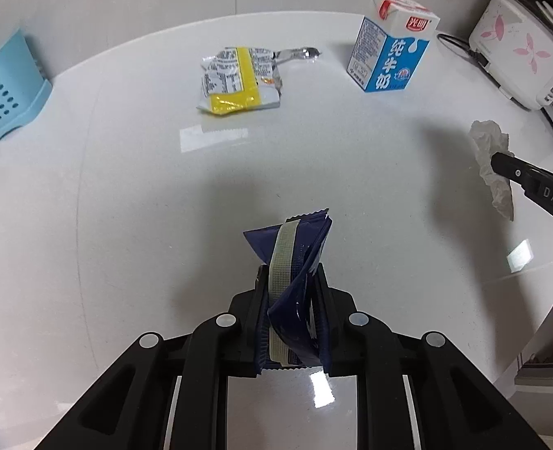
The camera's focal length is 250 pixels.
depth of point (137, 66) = 0.23m.
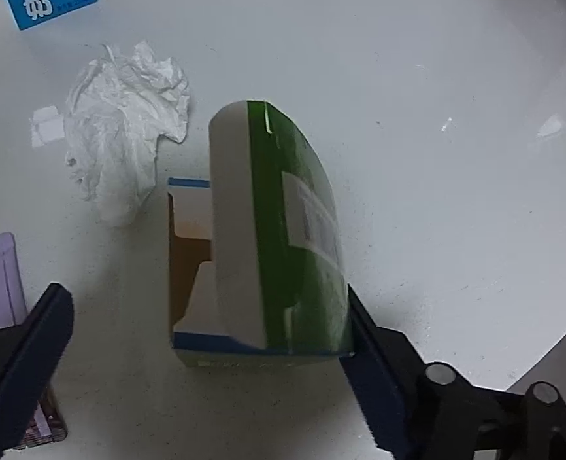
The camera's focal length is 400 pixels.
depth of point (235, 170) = 0.07m.
